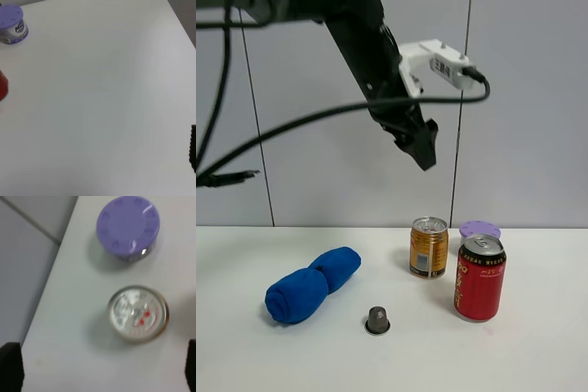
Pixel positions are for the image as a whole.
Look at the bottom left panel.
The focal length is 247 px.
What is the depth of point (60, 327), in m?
0.355
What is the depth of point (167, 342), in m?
0.310
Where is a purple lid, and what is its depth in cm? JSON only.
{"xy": [127, 226], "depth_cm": 29.2}
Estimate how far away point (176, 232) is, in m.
0.326
